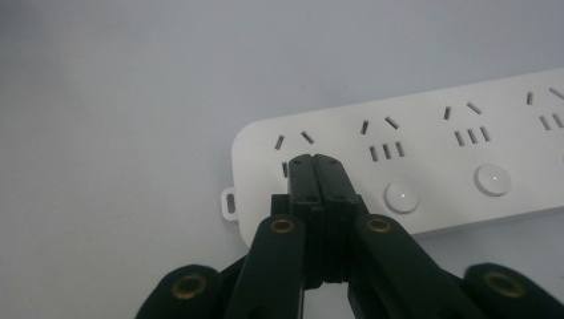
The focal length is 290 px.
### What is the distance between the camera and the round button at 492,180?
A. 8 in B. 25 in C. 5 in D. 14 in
C

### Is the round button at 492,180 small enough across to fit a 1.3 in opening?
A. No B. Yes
B

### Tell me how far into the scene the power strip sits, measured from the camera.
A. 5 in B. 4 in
A

